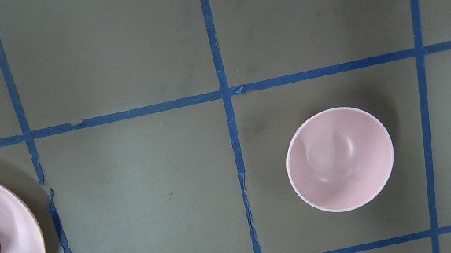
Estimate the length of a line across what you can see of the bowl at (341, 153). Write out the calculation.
True size ≈ 11.9 cm
Opposite edges: (340, 107), (340, 211)
Size in the image = 211 - 107 = 104 px
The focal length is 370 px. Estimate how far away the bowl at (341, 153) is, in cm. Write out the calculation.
Depth = focal length * true size / size in the image = 370 * 11.9 / 104 = 42.3 cm
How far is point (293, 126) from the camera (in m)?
0.449
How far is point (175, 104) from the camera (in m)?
0.436
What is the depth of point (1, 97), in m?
0.426
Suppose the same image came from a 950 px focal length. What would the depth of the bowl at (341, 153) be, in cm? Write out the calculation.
Depth = focal length * true size / size in the image = 950 * 11.9 / 104 = 108.7 cm
